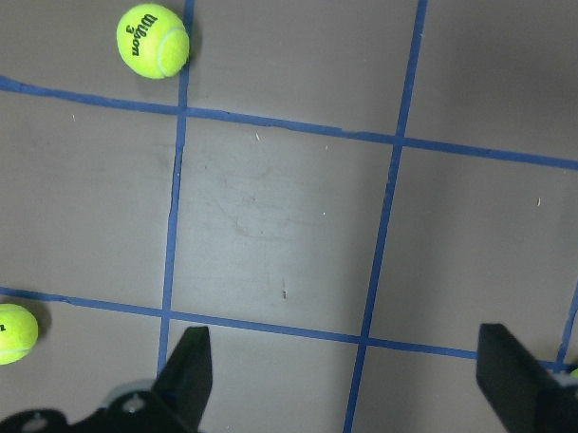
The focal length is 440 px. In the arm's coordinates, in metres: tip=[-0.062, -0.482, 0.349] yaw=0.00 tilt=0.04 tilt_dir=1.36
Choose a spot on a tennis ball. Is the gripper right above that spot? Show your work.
Tennis ball: pixel (153, 40)
Going straight down, the gripper lands at: (326, 210)
Error right in the picture ≈ -0.157 m
Error up in the picture ≈ 0.169 m
Picture right, in the arm's axes = (cos(yaw), sin(yaw)) = (cos(0.00), sin(0.00)) = (1.000, 0.000)
Picture up, in the arm's axes = (-sin(yaw), cos(yaw)) = (0.000, 1.000)
Move = error right × picture right + error up × picture up = -0.157 × (1.000, 0.000) + 0.169 × (0.000, 1.000) = (-0.157, 0.169) m
Target = tip + move = (-0.062, -0.482) + (-0.157, 0.169) = (-0.219, -0.313) m
Length of the move = √((-0.157)² + 0.169²) = 0.231 m
Lined up (within 0.02 m)? 0.231 ≥ 0.02, so no
